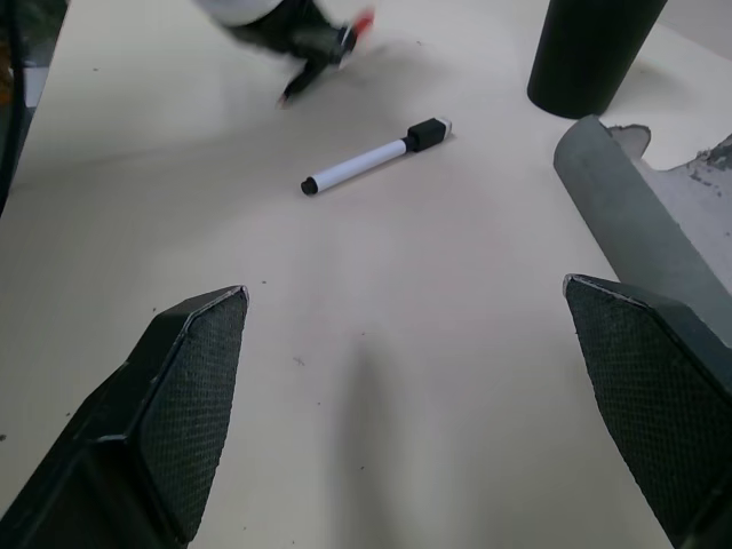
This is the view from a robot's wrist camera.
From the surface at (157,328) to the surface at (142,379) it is 12 millimeters.
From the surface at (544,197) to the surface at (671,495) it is 213 millimeters.
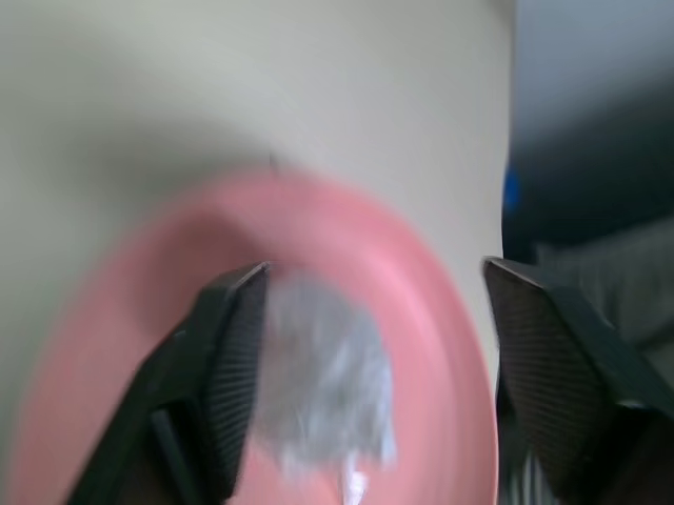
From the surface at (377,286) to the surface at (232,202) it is 87 millimeters.
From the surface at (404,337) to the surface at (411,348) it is 7 millimeters.
